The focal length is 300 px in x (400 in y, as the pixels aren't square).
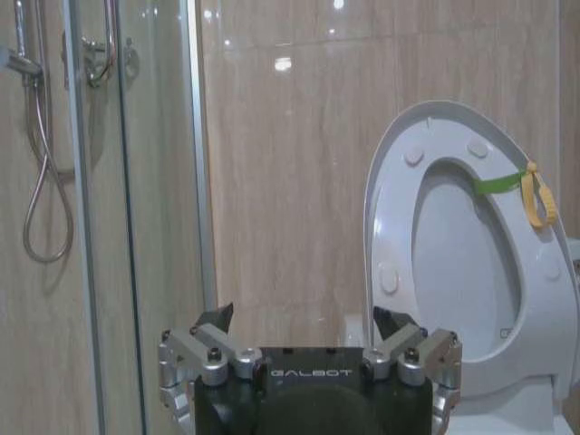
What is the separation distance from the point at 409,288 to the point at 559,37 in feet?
2.671

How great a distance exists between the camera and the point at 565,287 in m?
0.537

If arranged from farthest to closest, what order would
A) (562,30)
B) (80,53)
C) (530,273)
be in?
(562,30), (530,273), (80,53)

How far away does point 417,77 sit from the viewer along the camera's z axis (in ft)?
2.966

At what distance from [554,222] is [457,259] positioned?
0.559 feet

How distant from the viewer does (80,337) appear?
3.166 feet

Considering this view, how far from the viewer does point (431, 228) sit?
642 mm

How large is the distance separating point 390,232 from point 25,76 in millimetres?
1151

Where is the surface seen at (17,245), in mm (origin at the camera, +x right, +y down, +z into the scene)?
(-919, 65, 975)

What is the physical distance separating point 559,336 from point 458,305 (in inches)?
6.44

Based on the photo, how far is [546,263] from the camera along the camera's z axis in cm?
55.0

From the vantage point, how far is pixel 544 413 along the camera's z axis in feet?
1.777

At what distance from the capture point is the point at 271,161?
3.052 feet

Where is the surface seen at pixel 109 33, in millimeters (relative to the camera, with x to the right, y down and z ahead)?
(-312, -235, 495)

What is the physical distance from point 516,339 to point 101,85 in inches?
31.18

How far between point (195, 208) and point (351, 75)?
1.875 feet

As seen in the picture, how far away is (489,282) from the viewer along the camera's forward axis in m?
0.619

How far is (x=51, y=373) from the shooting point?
37.99 inches

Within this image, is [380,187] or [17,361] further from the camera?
[17,361]

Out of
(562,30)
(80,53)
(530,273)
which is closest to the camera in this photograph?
(80,53)

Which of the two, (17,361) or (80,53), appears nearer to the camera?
(80,53)

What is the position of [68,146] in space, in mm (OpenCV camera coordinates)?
(-722, -176, 936)
